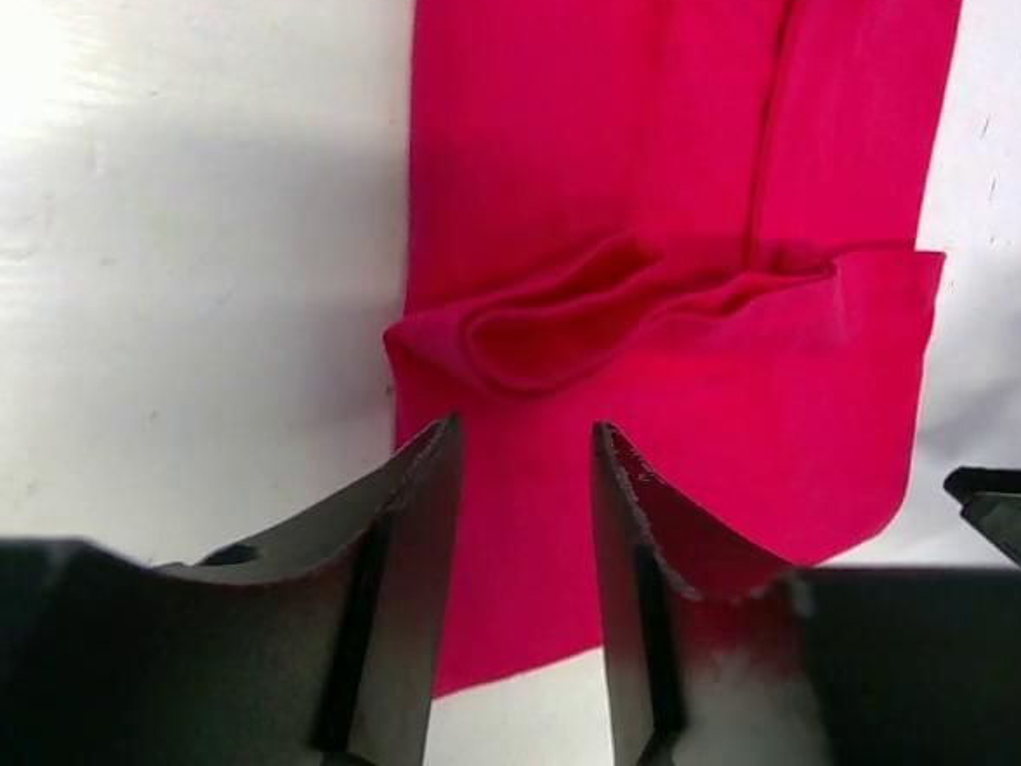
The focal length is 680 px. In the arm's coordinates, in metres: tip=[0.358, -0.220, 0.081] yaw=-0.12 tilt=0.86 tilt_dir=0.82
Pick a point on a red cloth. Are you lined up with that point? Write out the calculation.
Red cloth: at (672, 127)
Where the gripper would land if lowered straight down: (421, 378)
Gap right in the picture ≈ 0.092 m
Gap up in the picture ≈ 0.075 m
Picture right, in the arm's axes = (cos(yaw), sin(yaw)) = (cos(-0.12), sin(-0.12)) = (0.993, -0.120)
Picture up, in the arm's axes = (-sin(yaw), cos(yaw)) = (0.120, 0.993)
Move = gap right × picture right + gap up × picture up = 0.092 × (0.993, -0.120) + 0.075 × (0.120, 0.993) = (0.100, 0.063) m
Target = tip + move = (0.358, -0.220) + (0.100, 0.063) = (0.458, -0.157) m
Length of the move = √(0.100² + 0.063²) = 0.118 m
Lined up (within 0.02 m)? 0.118 ≥ 0.02, so no
